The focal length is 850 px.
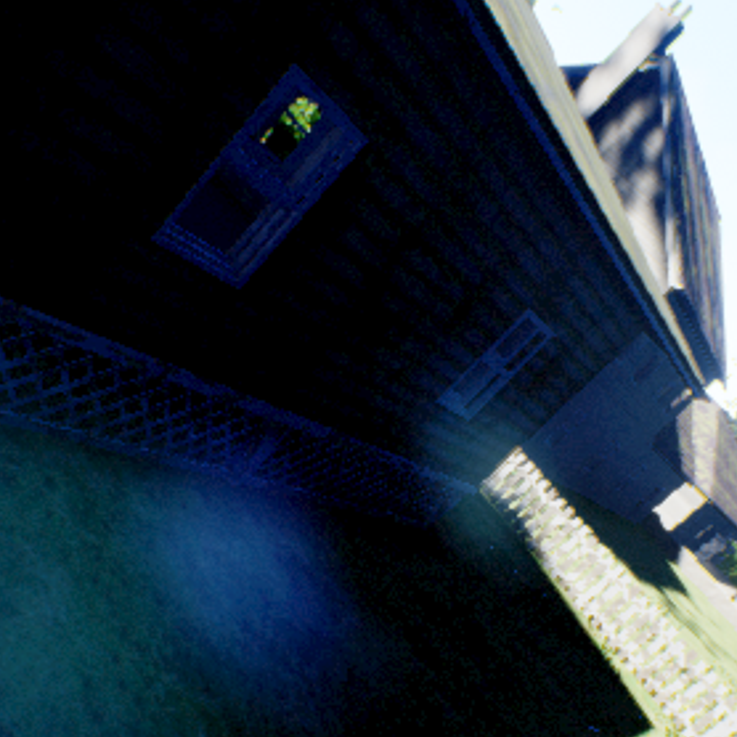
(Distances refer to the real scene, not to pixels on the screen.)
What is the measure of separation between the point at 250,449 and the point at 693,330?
72.1 ft

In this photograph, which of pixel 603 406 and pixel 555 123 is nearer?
pixel 555 123

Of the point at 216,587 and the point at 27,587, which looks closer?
the point at 27,587

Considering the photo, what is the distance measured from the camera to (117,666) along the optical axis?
552 centimetres

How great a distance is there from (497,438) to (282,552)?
185 inches

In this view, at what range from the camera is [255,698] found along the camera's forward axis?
6.37 metres

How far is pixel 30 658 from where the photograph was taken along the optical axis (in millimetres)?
5003

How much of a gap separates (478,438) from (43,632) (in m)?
7.80

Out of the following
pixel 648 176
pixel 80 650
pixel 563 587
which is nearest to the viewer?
pixel 80 650

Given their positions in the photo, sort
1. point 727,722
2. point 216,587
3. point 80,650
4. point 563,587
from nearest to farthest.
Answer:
point 80,650 → point 216,587 → point 727,722 → point 563,587

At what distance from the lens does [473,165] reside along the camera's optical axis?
8.02m

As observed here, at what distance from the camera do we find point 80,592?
5.87 metres

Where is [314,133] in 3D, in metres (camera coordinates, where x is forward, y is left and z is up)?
(63.66, 3.76, 15.94)

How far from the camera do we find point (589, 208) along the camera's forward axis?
7186 millimetres

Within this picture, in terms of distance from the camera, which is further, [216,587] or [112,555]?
[216,587]

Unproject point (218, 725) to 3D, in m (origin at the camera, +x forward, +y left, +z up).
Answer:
(5.78, 1.08, -2.58)

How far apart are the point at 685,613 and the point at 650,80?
59.7 feet

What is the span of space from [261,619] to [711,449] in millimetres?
48521

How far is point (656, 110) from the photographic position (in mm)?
26672

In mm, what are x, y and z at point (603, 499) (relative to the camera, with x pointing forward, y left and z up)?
(36181, -10205, -5843)

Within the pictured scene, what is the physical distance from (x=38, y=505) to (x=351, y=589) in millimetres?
4108

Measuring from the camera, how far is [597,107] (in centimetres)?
2697

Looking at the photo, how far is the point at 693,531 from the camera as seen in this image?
173 feet
